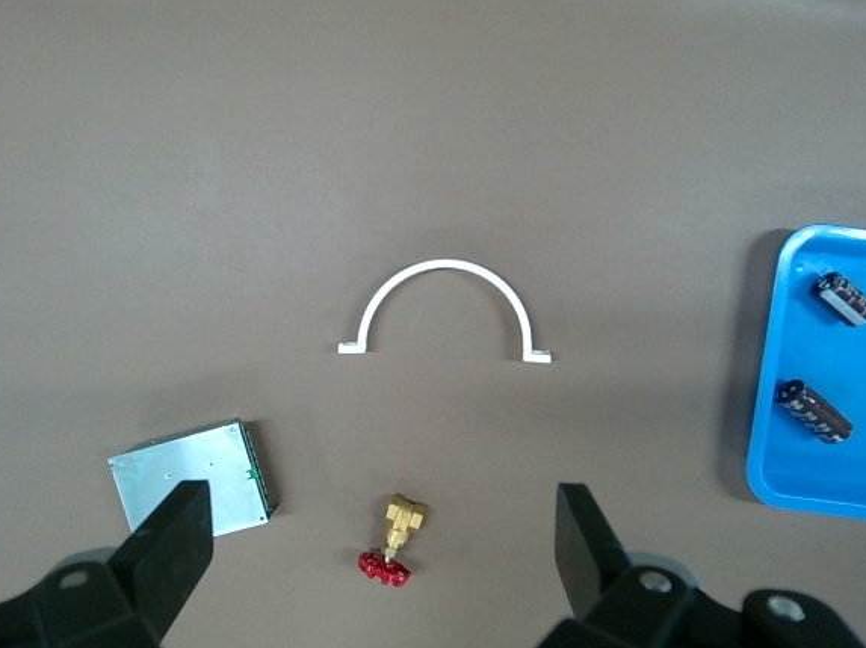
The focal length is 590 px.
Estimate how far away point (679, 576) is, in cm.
10.7
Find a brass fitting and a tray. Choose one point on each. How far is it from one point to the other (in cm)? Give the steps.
Brass fitting: pixel (404, 514), depth ≈ 55.5 cm
Tray: pixel (850, 363), depth ≈ 55.8 cm
Offset across the image ≈ 45.1 cm
Depth offset = 55.8 − 55.5 = 0.3 cm
Straight-line distance = √(offset across the image² + depth offset²) = √(45.1² + 0.3²) = 45.1 cm
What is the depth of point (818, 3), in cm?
54.3
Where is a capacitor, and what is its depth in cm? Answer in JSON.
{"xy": [806, 407], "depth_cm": 53.2}
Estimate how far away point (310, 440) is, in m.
0.57
